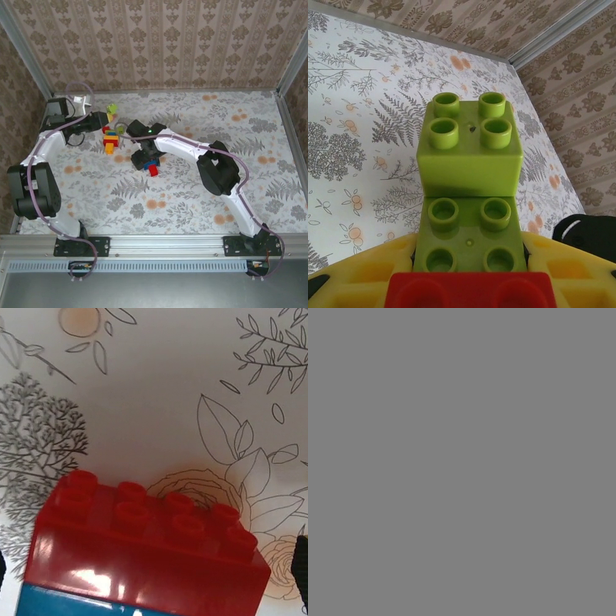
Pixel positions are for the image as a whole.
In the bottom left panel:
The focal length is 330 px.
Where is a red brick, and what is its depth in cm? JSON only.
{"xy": [151, 533], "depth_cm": 9.1}
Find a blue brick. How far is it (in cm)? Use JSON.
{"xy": [126, 609], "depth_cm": 8.6}
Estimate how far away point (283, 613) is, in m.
0.13
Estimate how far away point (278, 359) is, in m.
0.11
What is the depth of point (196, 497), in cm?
11.5
